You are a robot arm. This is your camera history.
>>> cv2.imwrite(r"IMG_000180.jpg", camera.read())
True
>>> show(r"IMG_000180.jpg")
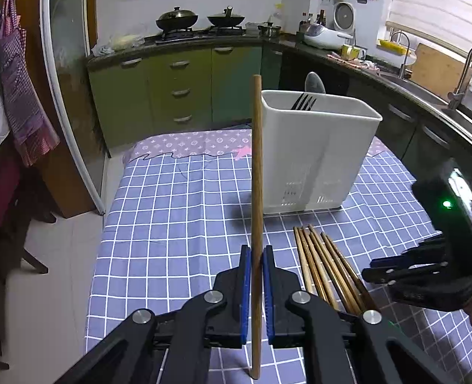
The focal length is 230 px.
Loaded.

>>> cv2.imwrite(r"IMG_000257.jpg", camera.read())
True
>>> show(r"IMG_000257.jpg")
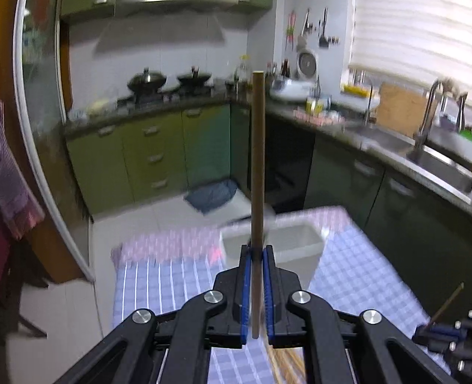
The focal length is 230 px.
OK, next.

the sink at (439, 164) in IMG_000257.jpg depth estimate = 0.733 m
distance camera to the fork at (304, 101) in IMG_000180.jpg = 0.257 m
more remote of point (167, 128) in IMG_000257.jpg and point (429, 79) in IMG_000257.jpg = Point (167, 128) in IMG_000257.jpg
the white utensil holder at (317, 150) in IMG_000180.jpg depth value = 0.243 m
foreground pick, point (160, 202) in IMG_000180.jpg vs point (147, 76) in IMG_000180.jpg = Point (160, 202) in IMG_000180.jpg
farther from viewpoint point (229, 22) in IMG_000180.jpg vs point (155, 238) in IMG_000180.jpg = Point (229, 22) in IMG_000180.jpg
